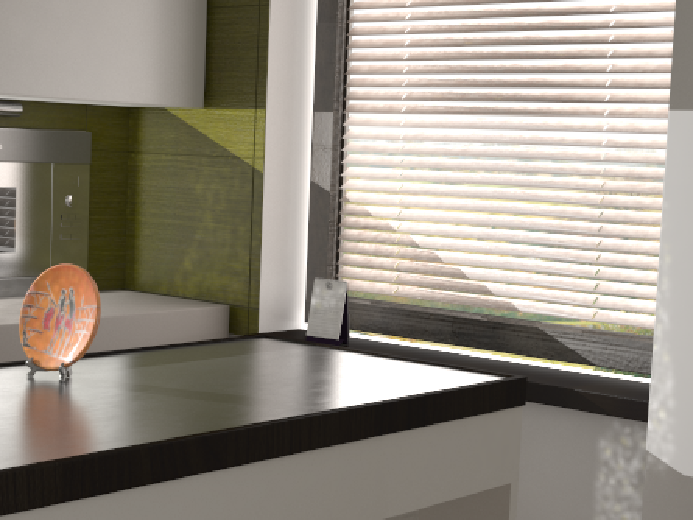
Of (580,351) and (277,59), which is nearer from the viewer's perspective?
(580,351)

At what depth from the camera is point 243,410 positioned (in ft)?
6.92

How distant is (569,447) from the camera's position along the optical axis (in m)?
3.20

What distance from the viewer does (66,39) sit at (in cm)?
351

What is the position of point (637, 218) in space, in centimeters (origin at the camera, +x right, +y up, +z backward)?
(69, 10, -328)

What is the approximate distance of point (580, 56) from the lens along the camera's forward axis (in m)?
3.35

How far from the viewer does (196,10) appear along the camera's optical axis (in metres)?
3.85

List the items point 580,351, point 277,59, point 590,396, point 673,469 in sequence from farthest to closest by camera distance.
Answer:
1. point 277,59
2. point 580,351
3. point 590,396
4. point 673,469

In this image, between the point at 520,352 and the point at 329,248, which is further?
the point at 329,248

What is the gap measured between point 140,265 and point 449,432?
1945mm

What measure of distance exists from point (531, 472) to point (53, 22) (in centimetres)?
162

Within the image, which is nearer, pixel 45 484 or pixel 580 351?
pixel 45 484

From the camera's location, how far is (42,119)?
3881 millimetres

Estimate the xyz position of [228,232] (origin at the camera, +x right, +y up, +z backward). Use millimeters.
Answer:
(-333, 76, -3876)

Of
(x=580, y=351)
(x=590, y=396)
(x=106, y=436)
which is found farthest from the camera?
(x=580, y=351)

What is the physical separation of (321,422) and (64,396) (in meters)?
0.41

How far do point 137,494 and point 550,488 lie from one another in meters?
1.62

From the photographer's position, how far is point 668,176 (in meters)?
2.89

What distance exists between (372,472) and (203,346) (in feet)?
2.18

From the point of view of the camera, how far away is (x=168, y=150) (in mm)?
4016

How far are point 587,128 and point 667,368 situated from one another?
27.9 inches

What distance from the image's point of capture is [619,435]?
3.11 metres

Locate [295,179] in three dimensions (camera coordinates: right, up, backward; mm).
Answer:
(-145, 225, -3884)
